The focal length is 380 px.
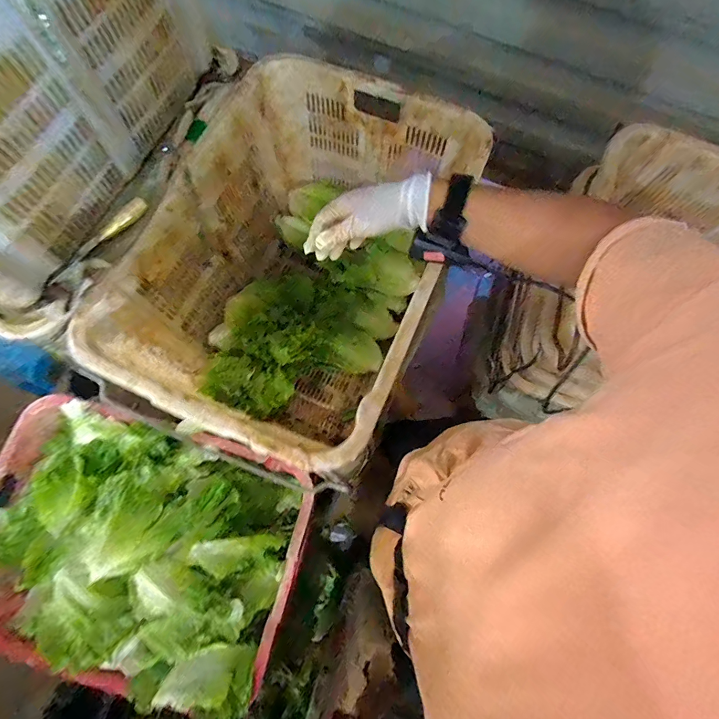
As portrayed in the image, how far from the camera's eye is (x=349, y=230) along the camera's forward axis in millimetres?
416

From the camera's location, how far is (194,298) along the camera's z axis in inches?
30.85

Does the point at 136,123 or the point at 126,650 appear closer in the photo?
the point at 136,123

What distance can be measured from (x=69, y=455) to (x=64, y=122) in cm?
67.0

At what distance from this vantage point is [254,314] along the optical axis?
2.363ft

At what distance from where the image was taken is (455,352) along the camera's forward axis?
1135 mm

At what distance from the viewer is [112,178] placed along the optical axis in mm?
600

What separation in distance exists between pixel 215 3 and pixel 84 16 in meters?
0.637

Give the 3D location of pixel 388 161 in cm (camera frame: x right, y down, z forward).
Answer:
(6.2, -43.2, 81.8)

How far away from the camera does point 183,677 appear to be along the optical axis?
2.226ft

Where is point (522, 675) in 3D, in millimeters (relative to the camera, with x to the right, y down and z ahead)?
(89, 172, 205)

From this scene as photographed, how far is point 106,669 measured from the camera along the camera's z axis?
687 mm

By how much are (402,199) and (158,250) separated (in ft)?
1.536

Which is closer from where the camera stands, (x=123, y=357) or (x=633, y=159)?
(x=123, y=357)

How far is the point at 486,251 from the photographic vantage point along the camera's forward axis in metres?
0.417

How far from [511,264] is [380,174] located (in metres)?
0.553

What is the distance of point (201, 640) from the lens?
27.17 inches

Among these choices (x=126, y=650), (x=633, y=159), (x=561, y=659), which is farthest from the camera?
(x=633, y=159)

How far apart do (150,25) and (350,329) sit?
585 mm

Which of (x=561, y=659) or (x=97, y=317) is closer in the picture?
(x=561, y=659)

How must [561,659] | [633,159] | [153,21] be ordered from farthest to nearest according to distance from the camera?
[633,159] → [153,21] → [561,659]

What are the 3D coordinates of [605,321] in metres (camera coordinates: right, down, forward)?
(0.201, -0.031, 0.307)

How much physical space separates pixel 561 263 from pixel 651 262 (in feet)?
0.398
